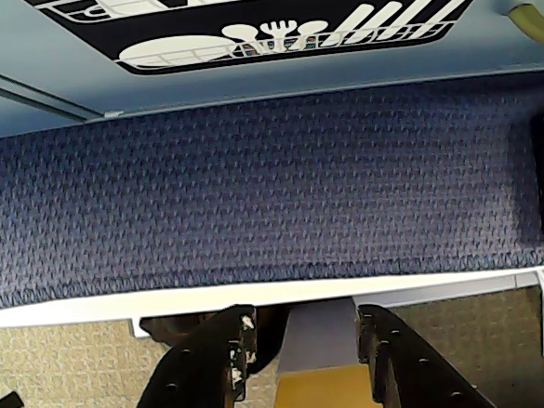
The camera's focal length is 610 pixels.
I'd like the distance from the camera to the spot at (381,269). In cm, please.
29 centimeters

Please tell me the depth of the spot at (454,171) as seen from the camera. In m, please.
0.29 meters

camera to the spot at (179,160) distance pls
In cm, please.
29 centimeters

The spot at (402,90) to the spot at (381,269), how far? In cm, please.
9 centimeters

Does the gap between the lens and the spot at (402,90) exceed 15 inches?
No

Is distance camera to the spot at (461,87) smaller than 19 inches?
Yes

